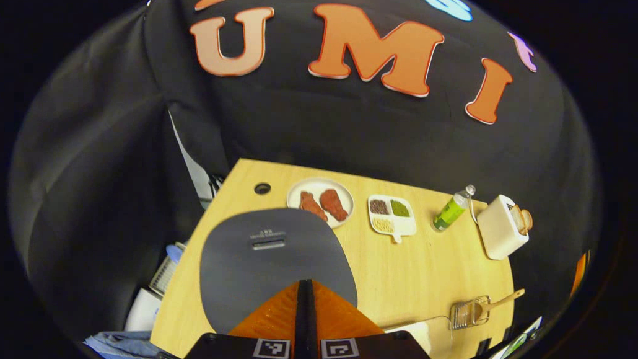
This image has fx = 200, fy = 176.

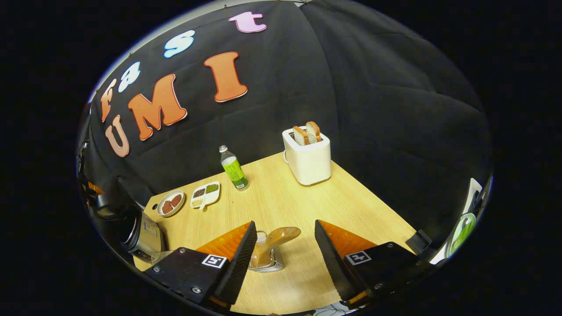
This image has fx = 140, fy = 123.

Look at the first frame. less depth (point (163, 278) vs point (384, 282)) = point (384, 282)
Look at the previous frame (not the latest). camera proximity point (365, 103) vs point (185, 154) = point (365, 103)
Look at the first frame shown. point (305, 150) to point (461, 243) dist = 697 mm
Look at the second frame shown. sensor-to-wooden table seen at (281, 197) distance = 453 mm
